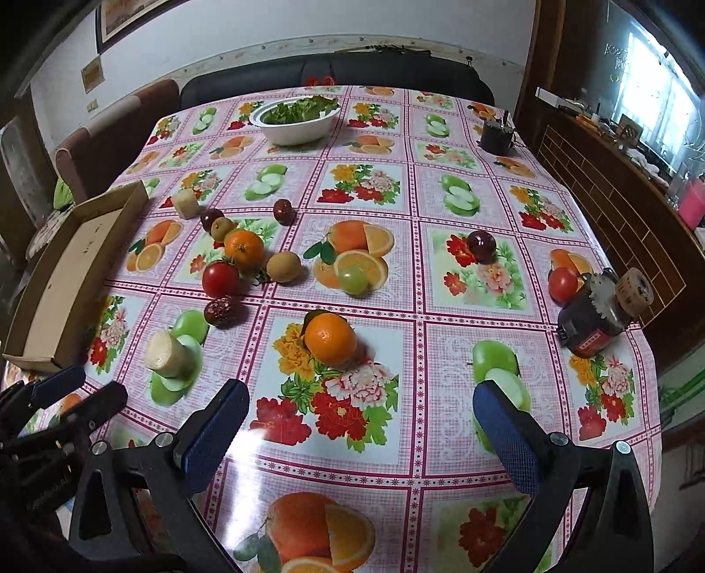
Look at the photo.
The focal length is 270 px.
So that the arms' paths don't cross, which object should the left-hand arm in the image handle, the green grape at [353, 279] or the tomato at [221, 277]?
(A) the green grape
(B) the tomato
B
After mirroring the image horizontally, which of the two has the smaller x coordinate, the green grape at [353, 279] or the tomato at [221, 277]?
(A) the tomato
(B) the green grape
B
